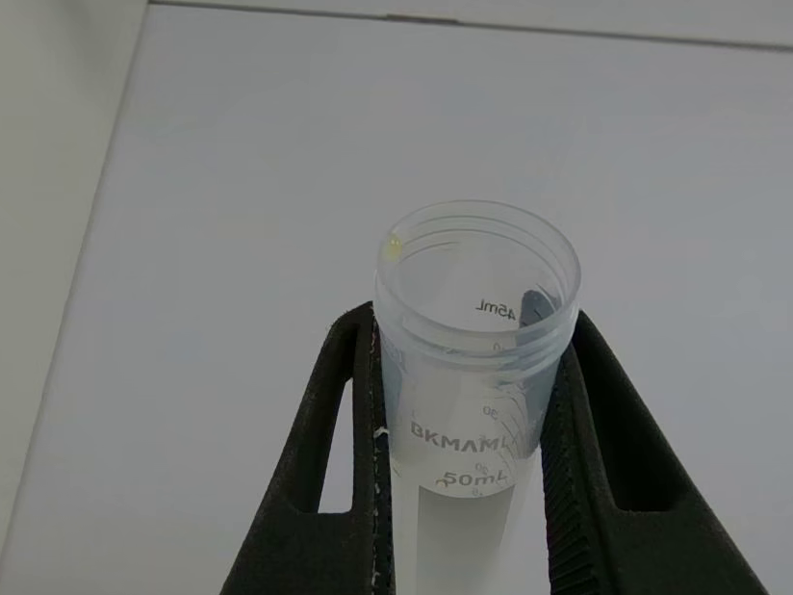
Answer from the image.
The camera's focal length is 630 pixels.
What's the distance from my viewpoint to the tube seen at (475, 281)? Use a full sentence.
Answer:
The distance from the camera to the tube seen at (475, 281) is 161 mm.
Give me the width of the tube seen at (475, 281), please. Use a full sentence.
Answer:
To fit around the tube seen at (475, 281), the fingers should spread 40 mm.
